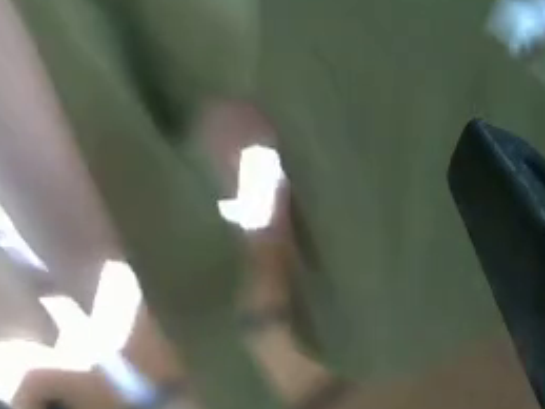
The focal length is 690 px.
Along the camera's viewing axis, the point at <463, 393> is 108.8 centimeters out.
From where the picture was taken, the point at <62, 296> is about 104.2 centimeters away.
Comparing the point at <442, 403> and the point at <19, 125>, the smaller distance from the camera belongs to the point at <19, 125>.
In this image, the depth of the point at <3, 325> is roughly 101.3 centimeters.
Between the point at <66, 195> and the point at <93, 348>, the greater distance from the camera belongs to the point at <93, 348>.
The Euclidean distance from the point at <463, 393> to the point at <93, 348> measures 59.2 centimeters.
